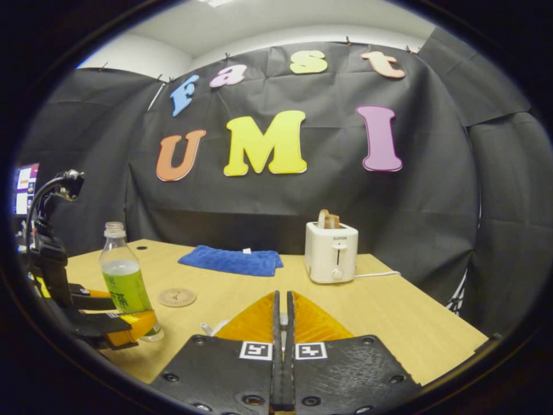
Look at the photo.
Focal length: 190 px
depth reading for the spot at 280,150 (inches):
29.6
depth reading for the spot at 349,206 (inches):
26.8
depth reading for the spot at 167,196 (inches):
35.4
depth reading for the spot at 268,136 (inches):
30.3
depth reading for the spot at 385,224 (inches):
25.8
depth reading for the spot at 429,301 (inches):
10.6
sensor-to-spot at 418,259 distance (inches):
23.2
